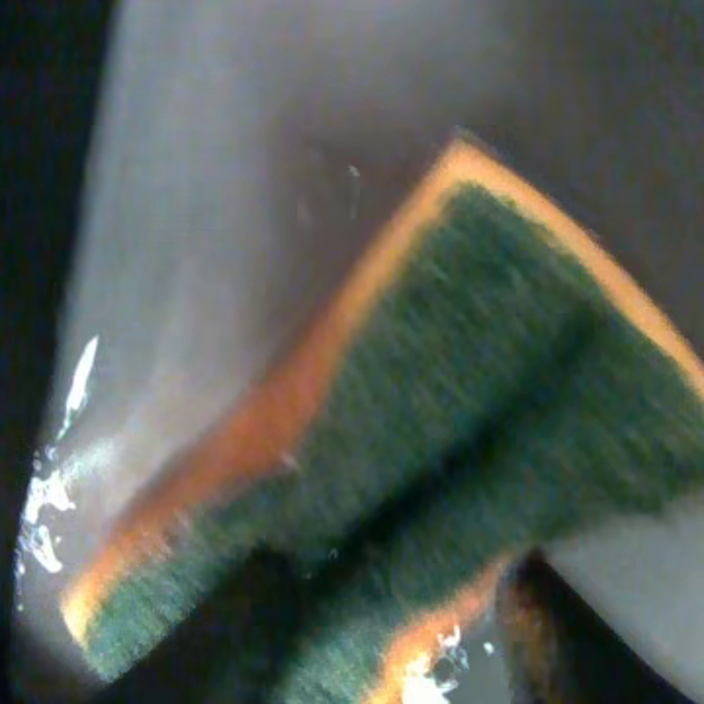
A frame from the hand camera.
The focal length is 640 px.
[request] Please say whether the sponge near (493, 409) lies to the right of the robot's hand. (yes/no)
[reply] yes
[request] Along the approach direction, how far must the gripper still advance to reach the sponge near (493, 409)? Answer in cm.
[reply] 1.7 cm
